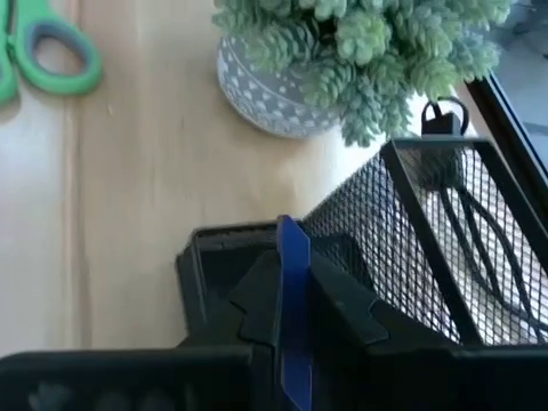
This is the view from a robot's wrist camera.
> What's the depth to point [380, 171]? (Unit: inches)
5 inches
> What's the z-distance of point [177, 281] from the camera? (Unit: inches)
7 inches
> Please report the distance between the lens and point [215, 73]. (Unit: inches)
9 inches
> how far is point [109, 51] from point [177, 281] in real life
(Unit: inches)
6 inches
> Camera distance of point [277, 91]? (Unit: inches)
8 inches
